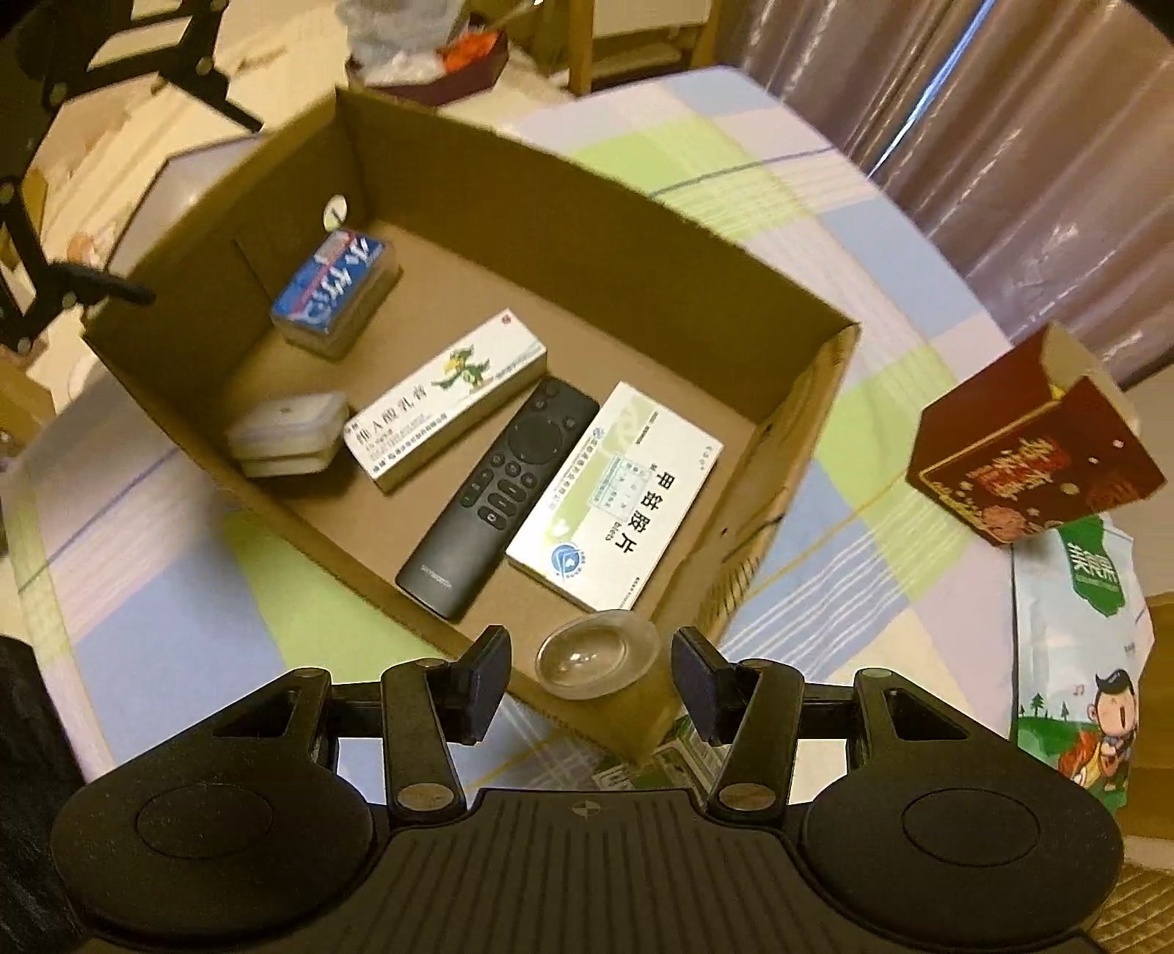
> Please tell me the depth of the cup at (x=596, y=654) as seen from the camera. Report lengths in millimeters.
237 mm
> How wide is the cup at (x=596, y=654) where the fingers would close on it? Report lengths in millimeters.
36 mm
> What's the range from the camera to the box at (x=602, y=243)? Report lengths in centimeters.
27.2 cm
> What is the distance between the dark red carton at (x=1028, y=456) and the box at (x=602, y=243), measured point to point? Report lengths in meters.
0.279 m
